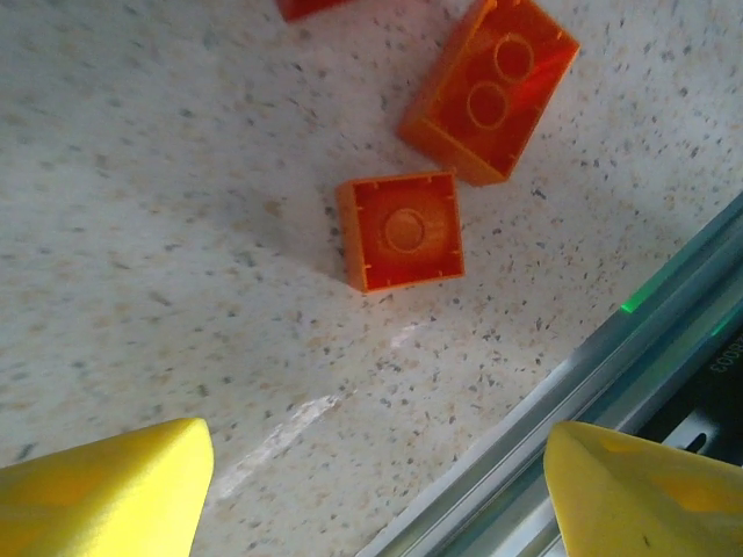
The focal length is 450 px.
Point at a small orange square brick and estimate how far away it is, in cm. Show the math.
Location: (398, 219)
Endpoints: (343, 238), (458, 223)
Size in the image = √((458 - 343)² + (238 - 223)²) = 116 px
Real size ≈ 3.5 cm
Distance = focal length × real size / size in the image = 450 × 3.5 / 116 = 13.6 cm
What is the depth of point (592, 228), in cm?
16.8
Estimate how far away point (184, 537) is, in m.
0.083
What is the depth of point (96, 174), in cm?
12.0
